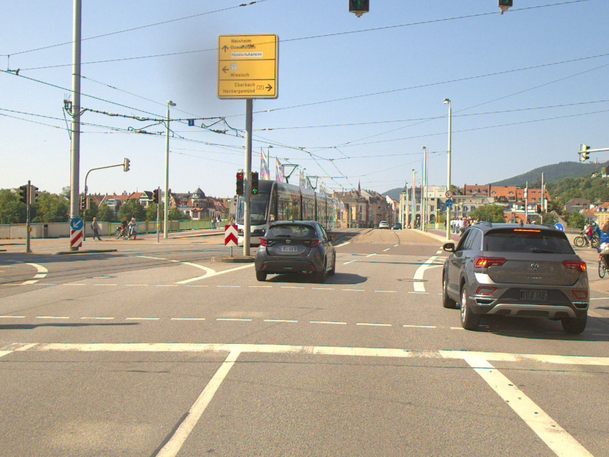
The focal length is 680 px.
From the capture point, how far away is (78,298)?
1341 centimetres

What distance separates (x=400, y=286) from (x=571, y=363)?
29.5 ft

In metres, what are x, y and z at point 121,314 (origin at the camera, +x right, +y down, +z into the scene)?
(-2.96, 1.32, 11.28)

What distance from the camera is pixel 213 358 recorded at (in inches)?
301

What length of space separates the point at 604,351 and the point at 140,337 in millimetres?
5921

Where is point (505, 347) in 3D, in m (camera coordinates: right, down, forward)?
(2.54, 1.44, 8.58)

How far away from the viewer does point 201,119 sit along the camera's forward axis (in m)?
29.6

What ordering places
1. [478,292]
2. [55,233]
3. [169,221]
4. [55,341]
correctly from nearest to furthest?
[55,341] → [478,292] → [55,233] → [169,221]

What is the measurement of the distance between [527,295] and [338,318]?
305 centimetres

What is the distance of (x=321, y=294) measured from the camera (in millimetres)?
14406

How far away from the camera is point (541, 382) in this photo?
6.69 m

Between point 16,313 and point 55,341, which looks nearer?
point 55,341

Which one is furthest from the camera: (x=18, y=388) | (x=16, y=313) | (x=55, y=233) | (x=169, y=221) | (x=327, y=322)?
(x=169, y=221)

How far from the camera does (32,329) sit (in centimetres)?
985

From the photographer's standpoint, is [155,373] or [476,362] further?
[476,362]

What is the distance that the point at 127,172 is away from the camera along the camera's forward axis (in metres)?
49.2

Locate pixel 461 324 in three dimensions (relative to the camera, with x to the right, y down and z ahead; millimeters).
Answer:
(2432, 1420, 10552)

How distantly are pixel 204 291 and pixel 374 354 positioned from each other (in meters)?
7.13

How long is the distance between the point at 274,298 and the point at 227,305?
1.38 meters

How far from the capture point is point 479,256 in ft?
31.9

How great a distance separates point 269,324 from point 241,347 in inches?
74.2

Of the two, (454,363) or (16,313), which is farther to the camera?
(16,313)

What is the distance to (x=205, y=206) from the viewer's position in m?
25.0
